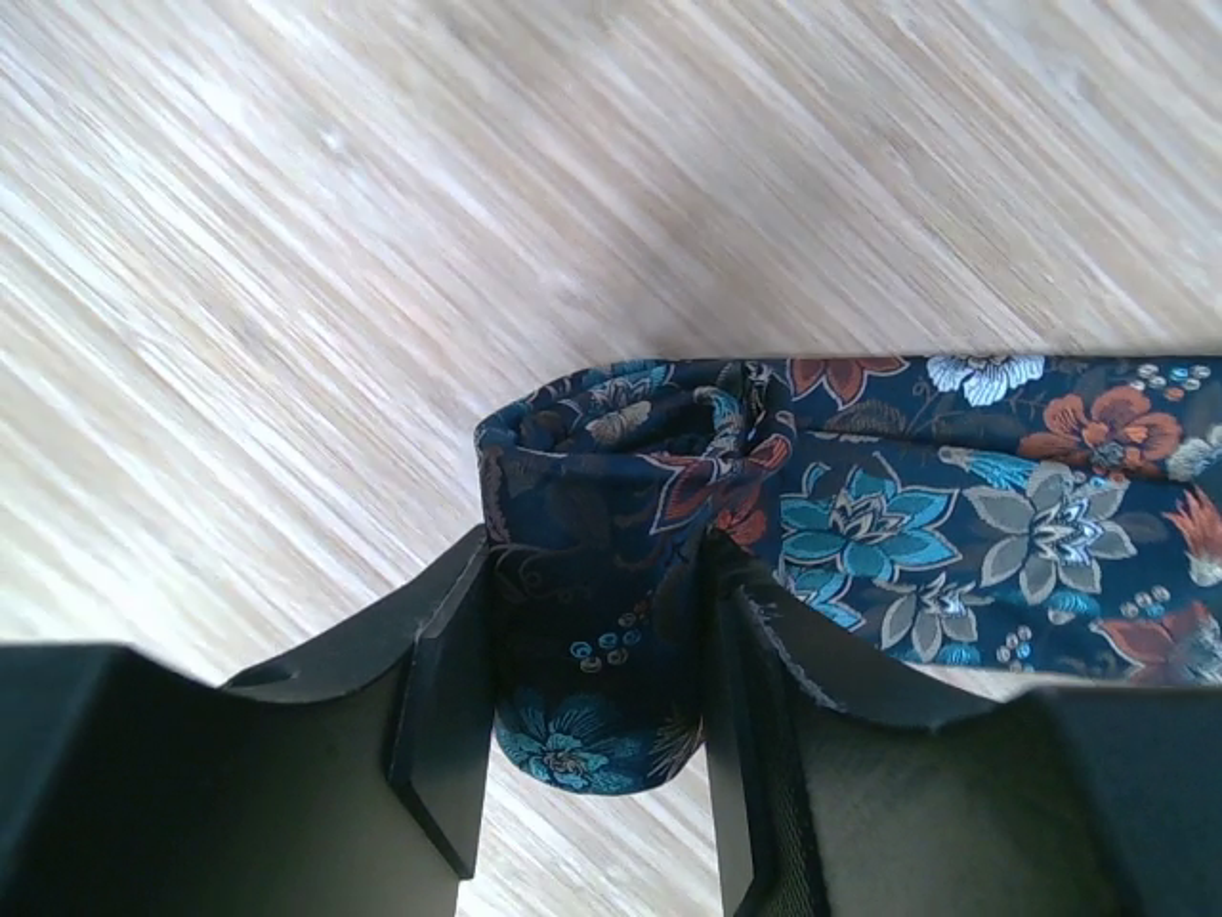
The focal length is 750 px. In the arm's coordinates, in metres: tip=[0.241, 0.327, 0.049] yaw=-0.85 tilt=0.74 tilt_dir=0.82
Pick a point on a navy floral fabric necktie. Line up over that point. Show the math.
Navy floral fabric necktie: at (978, 511)
Going straight down, the gripper lands at: (599, 548)
Error right in the picture ≈ 0.084 m
Error up in the picture ≈ 0.003 m
Picture right, in the arm's axes = (cos(yaw), sin(yaw)) = (cos(-0.85), sin(-0.85)) = (0.660, -0.751)
Picture up, in the arm's axes = (-sin(yaw), cos(yaw)) = (0.751, 0.660)
Move = error right · picture right + error up · picture up = 0.084 · (0.660, -0.751) + 0.003 · (0.751, 0.660) = (0.058, -0.061) m
Goal = tip + move = (0.241, 0.327) + (0.058, -0.061) = (0.299, 0.266) m
Distance to move = √(0.058² + (-0.061)²) = 0.084 m
Lined up to begin with (within 0.02 m)? 0.084 ≥ 0.02, so no
